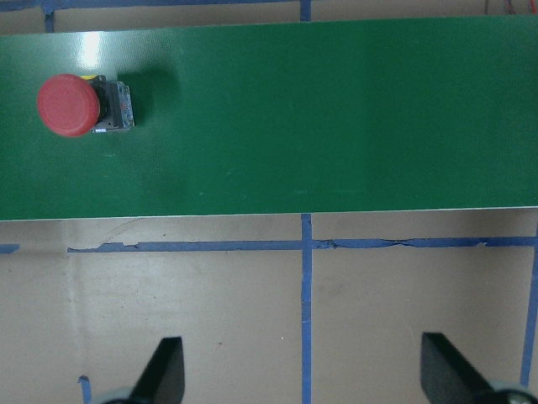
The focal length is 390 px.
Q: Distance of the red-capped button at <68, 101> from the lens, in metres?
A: 0.249 metres, roughly.
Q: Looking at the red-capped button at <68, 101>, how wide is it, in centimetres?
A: Just about 3.7 centimetres.
